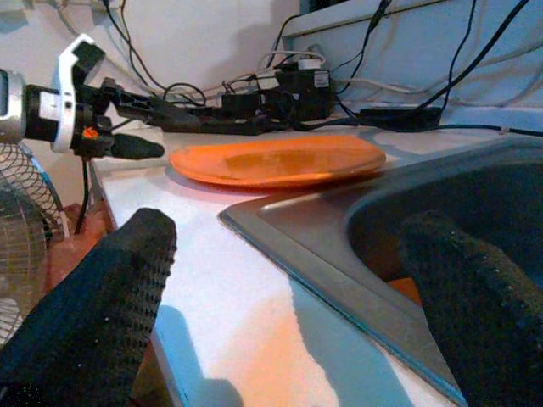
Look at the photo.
distance from camera to the point at (51,107) (inches)? Round it.
13 inches

How far does the point at (51,107) sit from the point at (400,169) (inches)? Round it.
13 inches

I'm checking: the point at (252,383) further than 10 inches from the camera? Answer yes or no.
No

If I drew a straight line from the point at (252,383) to the point at (209,344), how long would it be (inches)? Round it.
1 inch

How far into the scene is the point at (275,31), counting from the camera (inches)? Round it.
34 inches

What's the camera depth reading for the point at (146,187) (inches)? Round it.
14 inches

does the point at (209,344) sit closer to the lens than the point at (400,169) does
Answer yes or no.
Yes

Tell me the distance from the viewpoint to the point at (494,272). In inches, please. Round it.
3 inches

